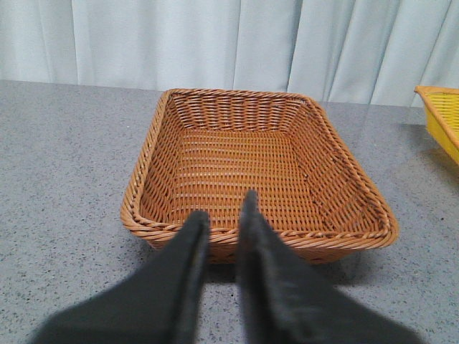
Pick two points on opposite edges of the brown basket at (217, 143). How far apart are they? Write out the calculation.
Physical size: about 24.0 cm
Opposite edges: (133, 174), (368, 179)
Size in the image = sqrt((368 - 133)^2 + (179 - 174)^2) = 235 px
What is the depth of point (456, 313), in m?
0.311
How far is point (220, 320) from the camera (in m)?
0.286
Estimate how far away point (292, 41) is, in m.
0.695
